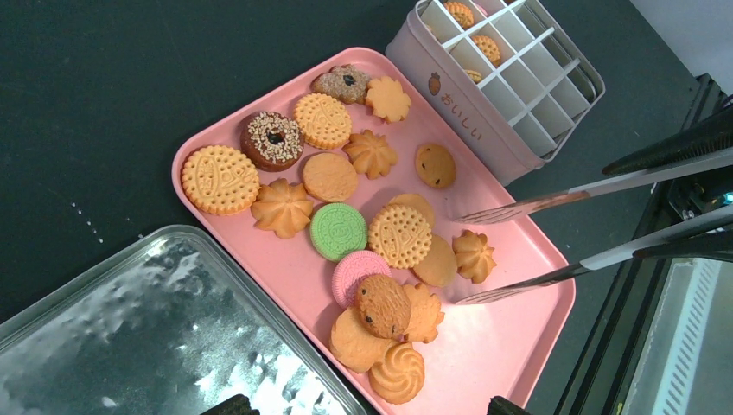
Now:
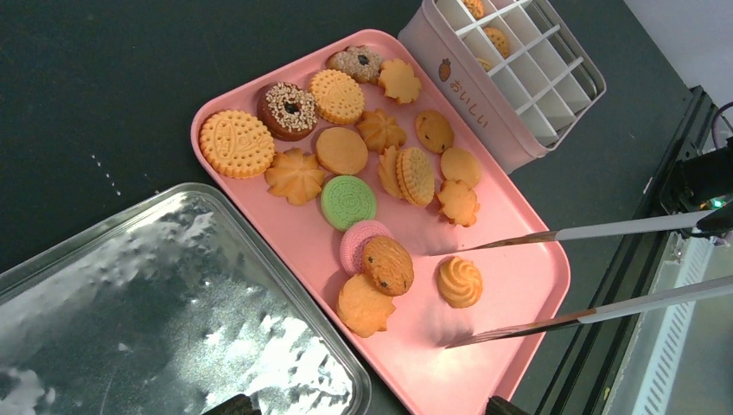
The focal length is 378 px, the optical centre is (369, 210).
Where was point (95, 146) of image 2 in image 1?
[75, 194]
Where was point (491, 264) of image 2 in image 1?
[491, 281]
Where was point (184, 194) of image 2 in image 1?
[168, 236]
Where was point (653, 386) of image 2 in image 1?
[669, 398]
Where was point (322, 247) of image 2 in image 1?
[314, 280]
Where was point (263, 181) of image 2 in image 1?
[249, 215]
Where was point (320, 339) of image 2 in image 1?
[314, 375]
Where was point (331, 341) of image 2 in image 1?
[326, 377]
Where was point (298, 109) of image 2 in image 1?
[282, 138]
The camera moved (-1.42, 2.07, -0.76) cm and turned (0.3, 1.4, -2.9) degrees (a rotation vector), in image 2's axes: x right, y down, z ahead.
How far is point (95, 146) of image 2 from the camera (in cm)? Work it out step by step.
Same point in image 1: (75, 194)
Lens distortion: small
Corrected for the turn = (75, 194) rotated by (-0.3, -1.4, 2.9) degrees = (61, 180)
Shift in x = 61 − 95 = -34 px
Pixels from centre = 61 − 369 = -308 px
Depth = (focal length × move right − pixels from centre × move ahead) / shift = (378 × (-1.42) − (-308) × (-0.76)) / (-34) = (-536.76 − 234.08) / (-34) = -770.84 / (-34) = 22.7 cm
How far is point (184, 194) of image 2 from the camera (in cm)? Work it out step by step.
Same point in image 1: (168, 236)
Lens distortion: small
Corrected for the turn = (168, 236) rotated by (-0.3, -1.4, 2.9) degrees = (155, 228)
Shift in y = 228 − 194 = 34 px
Pixels from centre = 228 − 210 = 18 px
Depth = (focal length × move down − pixels from centre × move ahead) / shift = (378 × 2.07 − 18 × (-0.76)) / 34 = (782.46 − (-13.68)) / 34 = 796.14 / 34 = 23.4 cm
